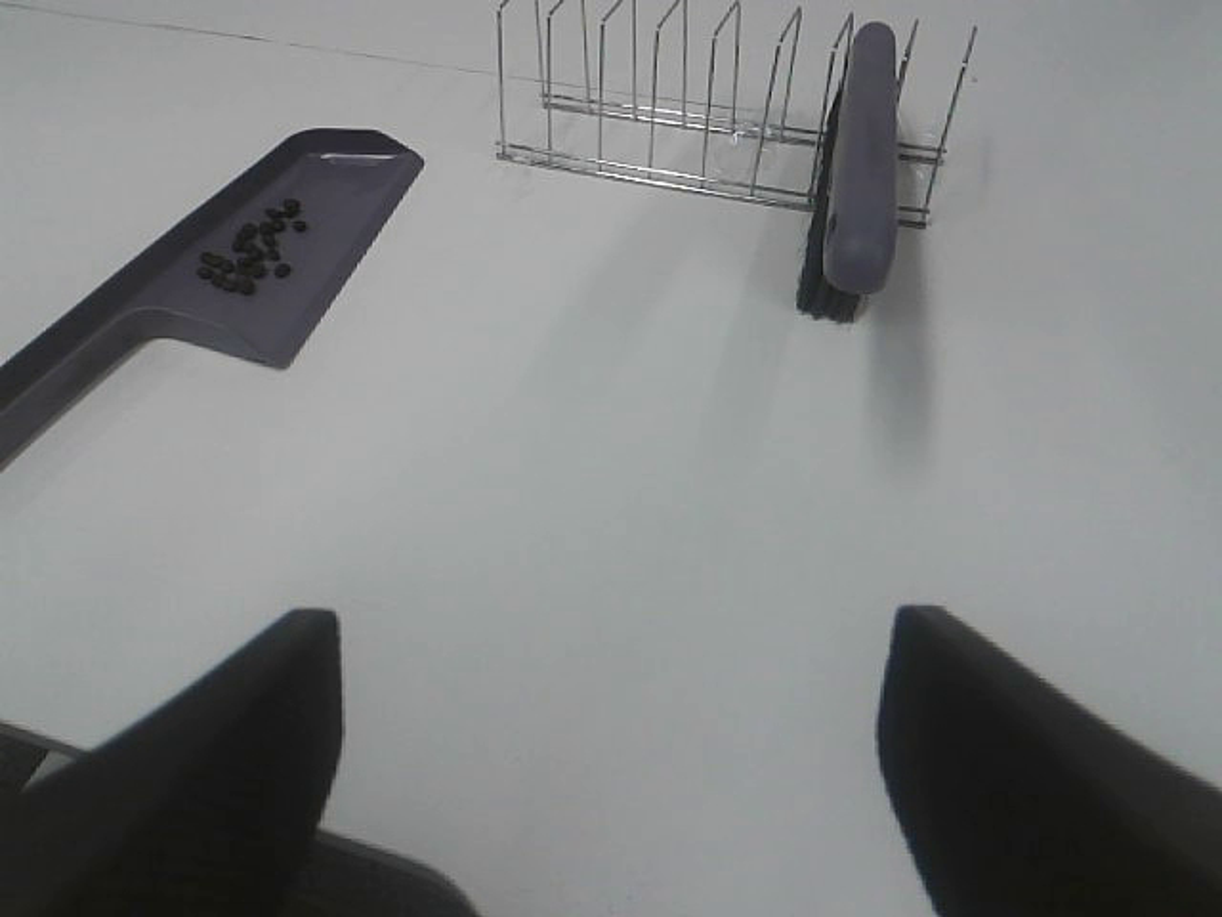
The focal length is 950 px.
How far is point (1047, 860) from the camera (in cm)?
8.2
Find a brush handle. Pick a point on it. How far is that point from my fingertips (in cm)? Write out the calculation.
Where the fingertips would meet: at (613, 673), depth ≈ 12.0 cm
Brush handle: at (860, 249), depth ≈ 38.0 cm
Ahead = object depth − fingertip depth = 38.0 − 12.0 = 26.0 cm
Right of the fingertips ≈ 9.8 cm
Down from the fingertips ≈ -10.1 cm
Straight-line distance = √(ahead² + right² + down²) = √(26.0² + 9.8² + (-10.1)²) = 29.6 cm
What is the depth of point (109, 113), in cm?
70.9
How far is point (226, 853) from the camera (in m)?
0.087
